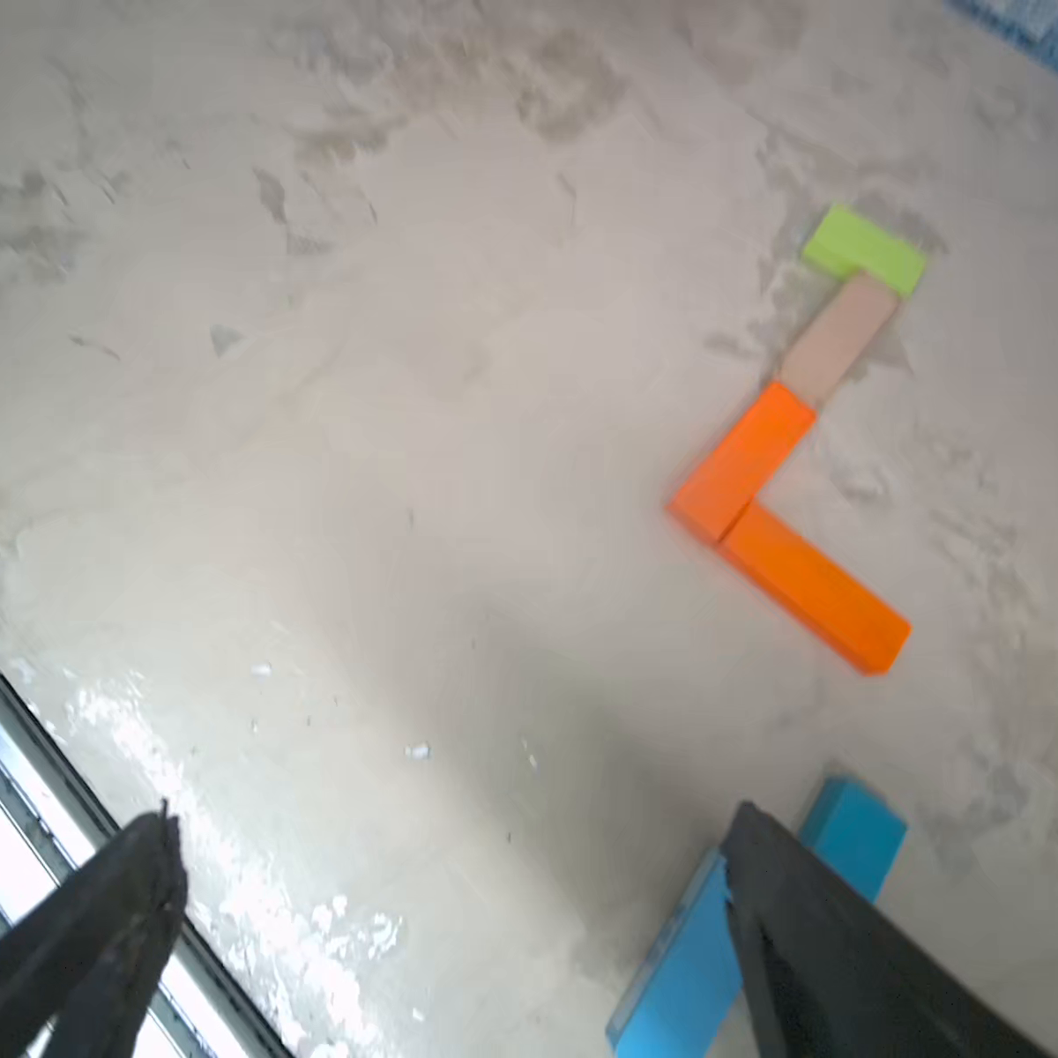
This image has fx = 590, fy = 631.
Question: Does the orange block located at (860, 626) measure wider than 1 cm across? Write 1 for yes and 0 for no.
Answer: 1

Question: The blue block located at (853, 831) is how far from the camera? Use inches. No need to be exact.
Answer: 10

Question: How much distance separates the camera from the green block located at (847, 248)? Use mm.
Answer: 343

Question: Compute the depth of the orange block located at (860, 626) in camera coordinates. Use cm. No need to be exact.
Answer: 28

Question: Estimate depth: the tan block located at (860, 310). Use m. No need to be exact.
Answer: 0.33

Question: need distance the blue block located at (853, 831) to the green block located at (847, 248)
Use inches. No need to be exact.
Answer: 11

